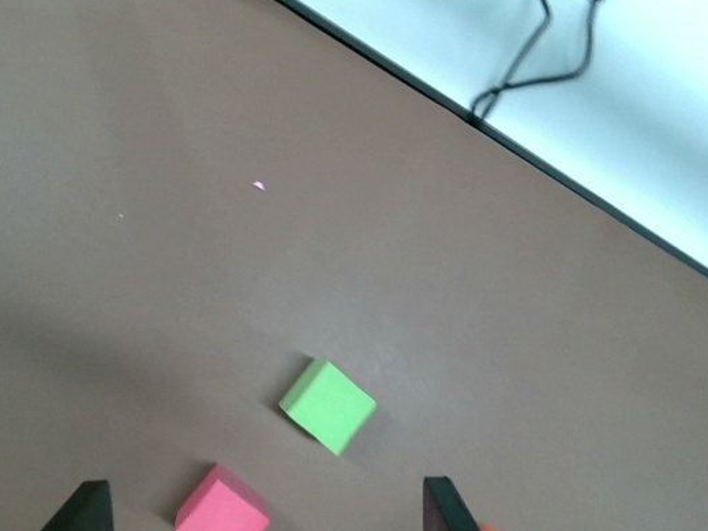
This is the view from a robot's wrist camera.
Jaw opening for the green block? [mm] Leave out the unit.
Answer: 71
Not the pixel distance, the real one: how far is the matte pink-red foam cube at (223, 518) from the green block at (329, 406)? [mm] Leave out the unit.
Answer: 131
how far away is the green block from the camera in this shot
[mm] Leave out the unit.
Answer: 470
